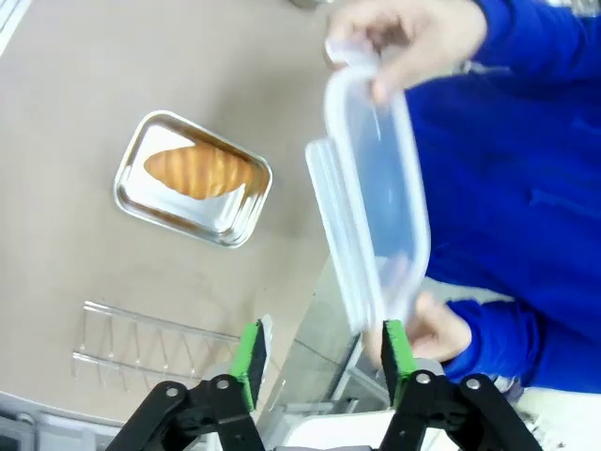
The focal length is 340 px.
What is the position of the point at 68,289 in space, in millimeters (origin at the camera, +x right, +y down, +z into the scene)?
(-316, 75, 384)

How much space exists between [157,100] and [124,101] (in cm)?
4.4

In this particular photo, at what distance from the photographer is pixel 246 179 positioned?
46.6 cm

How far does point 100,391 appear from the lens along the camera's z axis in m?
0.431

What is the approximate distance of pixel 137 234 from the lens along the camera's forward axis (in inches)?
16.63

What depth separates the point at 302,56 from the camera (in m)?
0.479

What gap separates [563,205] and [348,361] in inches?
70.41

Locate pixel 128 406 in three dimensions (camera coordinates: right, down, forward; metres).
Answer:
(-0.281, 0.280, 0.457)

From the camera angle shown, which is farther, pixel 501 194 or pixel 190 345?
pixel 190 345

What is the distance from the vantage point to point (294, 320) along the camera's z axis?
1.928 feet

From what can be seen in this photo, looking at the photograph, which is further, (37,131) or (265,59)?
(265,59)

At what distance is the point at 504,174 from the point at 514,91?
0.119 m

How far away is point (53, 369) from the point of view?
38.7 centimetres

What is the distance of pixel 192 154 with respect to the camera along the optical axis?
1.312ft

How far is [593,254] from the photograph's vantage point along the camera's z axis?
0.289 metres

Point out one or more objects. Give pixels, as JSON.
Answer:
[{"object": "clear lid", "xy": [375, 215]}]

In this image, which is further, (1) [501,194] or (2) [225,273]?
(2) [225,273]

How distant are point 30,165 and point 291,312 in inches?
18.39
